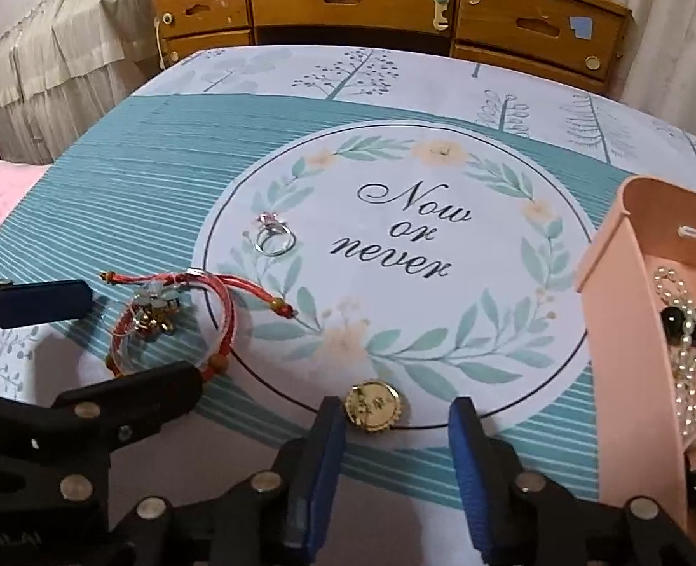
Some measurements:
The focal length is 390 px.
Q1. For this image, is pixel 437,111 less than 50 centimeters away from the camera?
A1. Yes

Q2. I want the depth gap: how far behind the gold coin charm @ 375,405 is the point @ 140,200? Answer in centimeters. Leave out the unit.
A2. 8.7

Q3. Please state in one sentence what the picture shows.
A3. The picture shows dark gripper jaws above a table with a patterned cloth, on which lie several pieces of jewellery beside a pink container.

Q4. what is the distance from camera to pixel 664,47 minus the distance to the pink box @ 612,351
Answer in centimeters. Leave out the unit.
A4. 25.4

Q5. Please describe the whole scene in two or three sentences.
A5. A table is covered with a white and teal cloth bearing a leafy wreath and the words "Now or never". A silver-coloured ring, a red cord bracelet and a round gold-coloured piece lie on it, with a pink container holding a strand of pearl-like beads at the right. Dark gripper parts occupy the foreground, and wooden drawers stand in the background.

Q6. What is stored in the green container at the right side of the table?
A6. The container is pink; it holds pearl-like beads.

